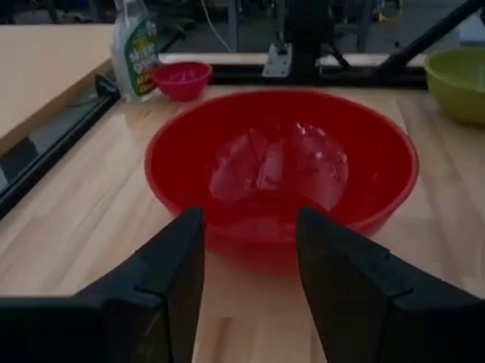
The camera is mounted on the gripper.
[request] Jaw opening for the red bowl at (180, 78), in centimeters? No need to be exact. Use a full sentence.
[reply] Measured across, the red bowl at (180, 78) comes to 10 centimeters.
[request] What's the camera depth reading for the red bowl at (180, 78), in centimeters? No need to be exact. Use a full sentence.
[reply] Along the camera's viewing axis, the red bowl at (180, 78) is 74 centimeters out.
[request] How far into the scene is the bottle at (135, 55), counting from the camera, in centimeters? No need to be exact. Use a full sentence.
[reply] The bottle at (135, 55) is at a depth of 68 centimeters.
